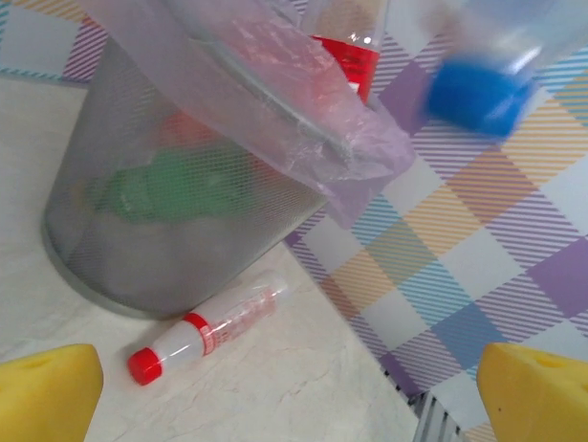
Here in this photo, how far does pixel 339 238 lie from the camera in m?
0.689

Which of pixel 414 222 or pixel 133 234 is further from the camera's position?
pixel 414 222

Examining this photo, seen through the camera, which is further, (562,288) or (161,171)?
(562,288)

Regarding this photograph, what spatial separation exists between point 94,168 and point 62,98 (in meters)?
0.305

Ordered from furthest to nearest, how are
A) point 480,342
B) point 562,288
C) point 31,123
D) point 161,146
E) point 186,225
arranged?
point 480,342 → point 562,288 → point 31,123 → point 186,225 → point 161,146

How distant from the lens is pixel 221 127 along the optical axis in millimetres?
228

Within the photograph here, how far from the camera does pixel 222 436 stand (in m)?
0.360

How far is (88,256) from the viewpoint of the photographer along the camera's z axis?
1.094ft

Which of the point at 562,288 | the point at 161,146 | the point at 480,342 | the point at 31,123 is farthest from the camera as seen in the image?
the point at 480,342

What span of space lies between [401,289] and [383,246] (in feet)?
0.262

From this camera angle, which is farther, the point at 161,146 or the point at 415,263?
the point at 415,263

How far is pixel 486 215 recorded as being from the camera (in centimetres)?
57.2

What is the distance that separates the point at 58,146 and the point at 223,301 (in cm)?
28.3

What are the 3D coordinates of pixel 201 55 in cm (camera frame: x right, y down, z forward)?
(-5.2, -9.2, 20.7)

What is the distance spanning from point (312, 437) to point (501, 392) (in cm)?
40.4

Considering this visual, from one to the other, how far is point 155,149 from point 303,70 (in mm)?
118

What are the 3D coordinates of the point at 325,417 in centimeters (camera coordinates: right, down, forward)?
(3.9, 24.3, 46.1)

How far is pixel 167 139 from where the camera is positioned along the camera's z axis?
25.5cm

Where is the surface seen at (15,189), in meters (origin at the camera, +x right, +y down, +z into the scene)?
(-0.289, -0.032, 0.379)

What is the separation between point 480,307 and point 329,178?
1.582ft

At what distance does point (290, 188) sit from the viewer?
0.917ft

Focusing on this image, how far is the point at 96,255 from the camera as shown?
330 millimetres

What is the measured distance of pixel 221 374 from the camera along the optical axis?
40.4 cm
